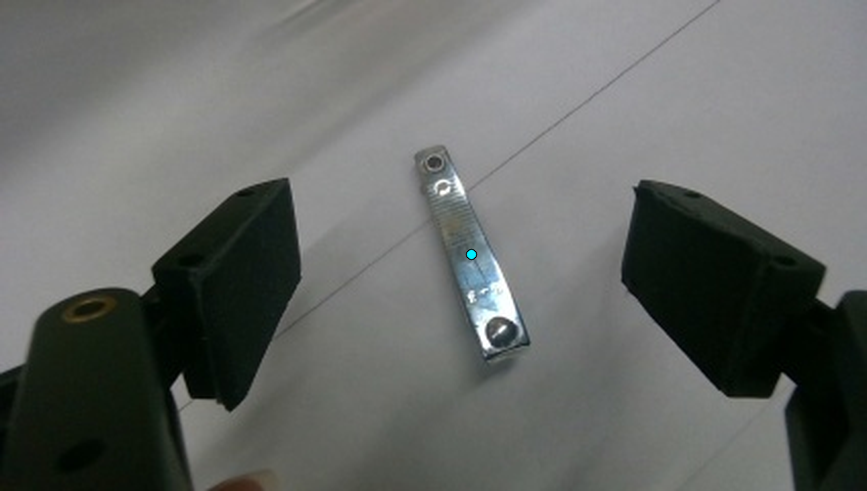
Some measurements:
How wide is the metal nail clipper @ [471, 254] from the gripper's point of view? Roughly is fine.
~1cm

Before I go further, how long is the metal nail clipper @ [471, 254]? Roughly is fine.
~6cm

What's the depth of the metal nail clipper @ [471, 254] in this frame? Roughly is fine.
~11cm

